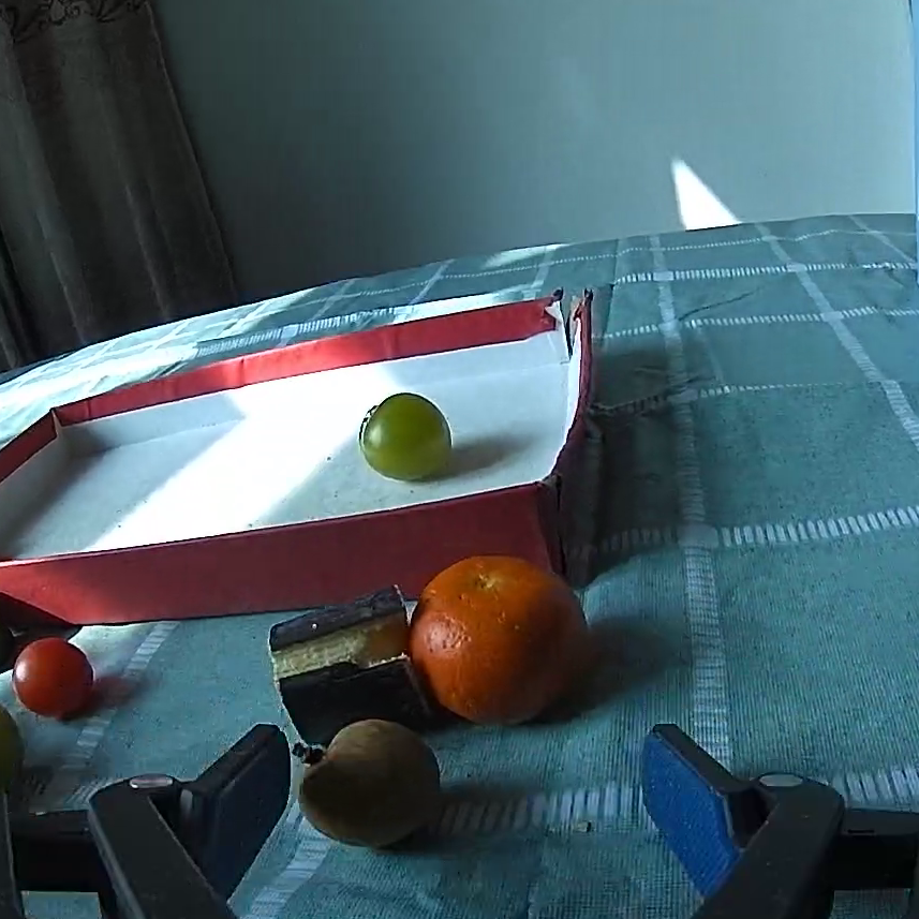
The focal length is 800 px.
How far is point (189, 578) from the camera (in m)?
0.259
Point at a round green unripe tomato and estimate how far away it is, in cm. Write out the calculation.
Location: (406, 435)
Opposite edges: (359, 436), (450, 436)
Size in the image = 450 − 359 = 91 px
True size ≈ 3.6 cm
Depth = focal length × true size ÷ size in the image = 800 × 3.6 ÷ 91 = 31.6 cm
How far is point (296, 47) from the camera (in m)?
1.145
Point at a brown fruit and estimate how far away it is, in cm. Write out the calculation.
Location: (370, 789)
Opposite edges: (329, 744), (415, 830)
Size in the image = √((415 − 329)² + (830 − 744)²) = 122 px
True size ≈ 2.5 cm
Depth = focal length × true size ÷ size in the image = 800 × 2.5 ÷ 122 = 16.4 cm
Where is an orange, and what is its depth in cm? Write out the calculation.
Location: (495, 630)
Opposite edges: (425, 679), (575, 594)
Size in the image = √((575 − 425)² + (679 − 594)²) = 172 px
True size ≈ 4.2 cm
Depth = focal length × true size ÷ size in the image = 800 × 4.2 ÷ 172 = 19.5 cm
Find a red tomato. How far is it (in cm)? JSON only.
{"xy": [55, 678], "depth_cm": 23.3}
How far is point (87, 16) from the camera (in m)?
1.078
